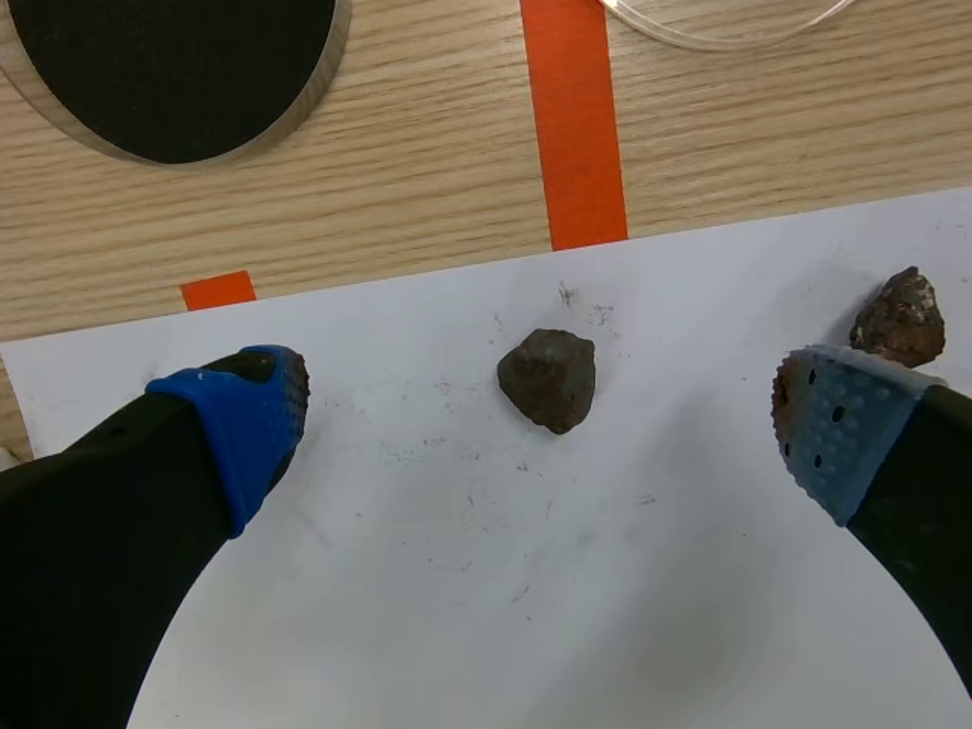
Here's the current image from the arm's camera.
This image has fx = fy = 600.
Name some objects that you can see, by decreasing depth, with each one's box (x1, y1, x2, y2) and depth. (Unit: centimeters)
- white paper sheet: [2, 190, 972, 729]; 17.9 cm
- orange tape strip: [181, 270, 257, 311]; 16.3 cm
- black round disc: [9, 0, 336, 164]; 14.8 cm
- orange tape strip: [521, 0, 629, 251]; 14.8 cm
- brown rock: [498, 330, 595, 434]; 14.6 cm
- brown rock: [849, 267, 945, 368]; 14.0 cm

